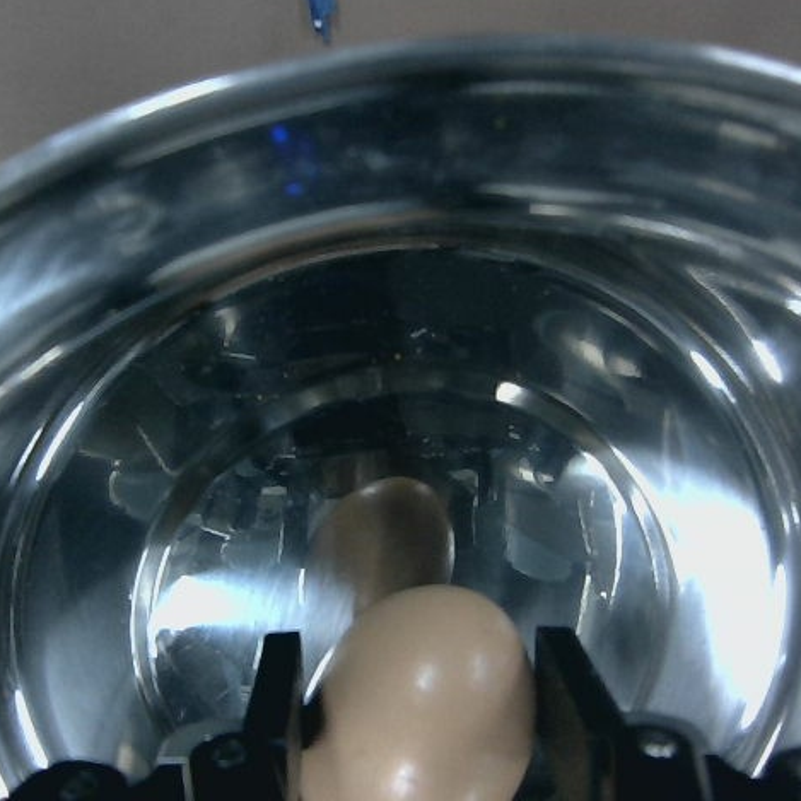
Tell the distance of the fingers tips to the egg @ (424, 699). 27 mm
